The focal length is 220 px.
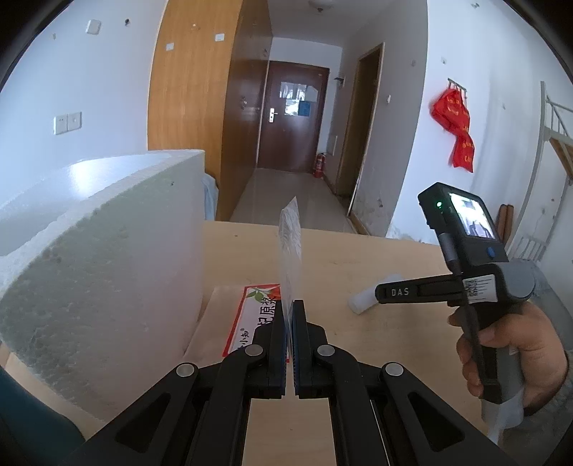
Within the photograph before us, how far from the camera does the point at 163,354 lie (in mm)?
120

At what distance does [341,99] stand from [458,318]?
3.579m

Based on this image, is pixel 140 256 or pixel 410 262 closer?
pixel 140 256

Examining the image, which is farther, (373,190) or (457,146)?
(373,190)

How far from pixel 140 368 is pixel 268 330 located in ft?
0.254

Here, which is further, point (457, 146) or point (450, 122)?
point (457, 146)

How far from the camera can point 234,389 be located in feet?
0.184

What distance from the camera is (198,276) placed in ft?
0.626

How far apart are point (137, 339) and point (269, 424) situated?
118 mm

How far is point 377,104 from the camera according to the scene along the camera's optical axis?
165.4 cm

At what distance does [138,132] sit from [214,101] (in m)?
0.563

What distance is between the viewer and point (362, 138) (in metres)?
2.451

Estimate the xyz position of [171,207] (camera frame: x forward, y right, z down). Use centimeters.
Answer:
(11.9, -7.0, -2.5)

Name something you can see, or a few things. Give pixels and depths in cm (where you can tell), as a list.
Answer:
- wooden table [358,258]: 34.4 cm
- clear zip bag [291,251]
- white foam box [107,269]: 6.6 cm
- red-bordered label [256,312]: 21.8 cm

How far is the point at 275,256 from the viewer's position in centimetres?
32.2

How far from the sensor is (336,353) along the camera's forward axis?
0.074 m

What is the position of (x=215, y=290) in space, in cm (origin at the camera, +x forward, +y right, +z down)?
(24.8, -8.5, 4.8)

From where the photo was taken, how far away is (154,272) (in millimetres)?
107
